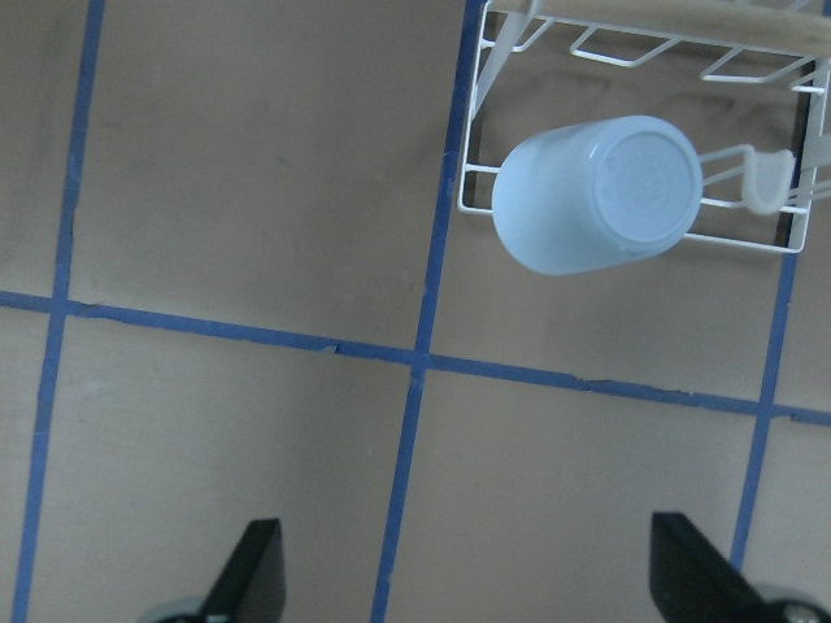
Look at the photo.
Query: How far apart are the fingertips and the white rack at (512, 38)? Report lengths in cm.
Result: 19.9 cm
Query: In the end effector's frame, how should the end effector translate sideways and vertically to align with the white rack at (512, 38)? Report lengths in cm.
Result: right 2.7 cm / up 16.1 cm
